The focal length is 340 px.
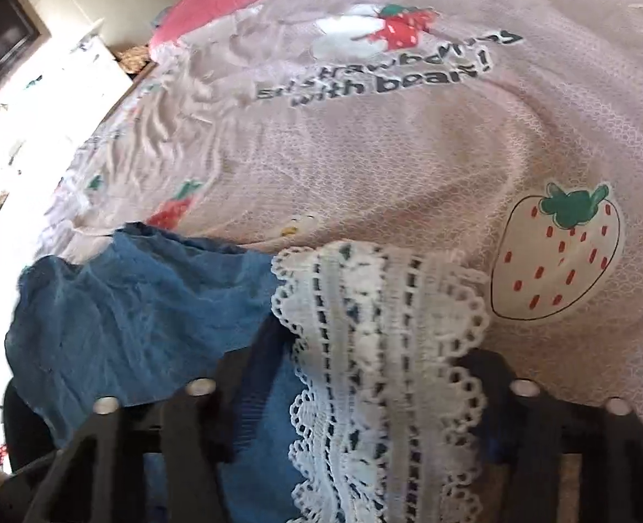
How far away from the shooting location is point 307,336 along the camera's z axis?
0.318 feet

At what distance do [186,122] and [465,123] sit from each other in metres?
0.339

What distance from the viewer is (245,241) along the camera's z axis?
8.28 inches

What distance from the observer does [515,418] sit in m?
0.063

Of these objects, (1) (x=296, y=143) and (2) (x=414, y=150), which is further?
(1) (x=296, y=143)

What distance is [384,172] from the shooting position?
18.3 centimetres

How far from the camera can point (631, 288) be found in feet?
0.276

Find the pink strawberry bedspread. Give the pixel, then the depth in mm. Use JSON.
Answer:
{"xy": [558, 106], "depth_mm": 136}

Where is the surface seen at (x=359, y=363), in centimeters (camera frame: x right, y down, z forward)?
(1.0, 2.7, 8.8)

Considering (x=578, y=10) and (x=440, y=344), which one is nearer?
(x=440, y=344)

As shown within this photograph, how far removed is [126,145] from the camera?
46.5cm

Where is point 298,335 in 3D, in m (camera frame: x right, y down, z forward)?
(-0.007, 0.022, 0.100)

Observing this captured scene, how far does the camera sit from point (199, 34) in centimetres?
61.0

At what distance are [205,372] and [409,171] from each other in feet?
0.484

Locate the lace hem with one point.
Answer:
[381,371]

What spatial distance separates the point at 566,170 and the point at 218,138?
0.293 metres

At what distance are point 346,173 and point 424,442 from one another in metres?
0.157

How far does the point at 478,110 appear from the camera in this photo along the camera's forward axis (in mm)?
167

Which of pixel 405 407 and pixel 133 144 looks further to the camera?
pixel 133 144
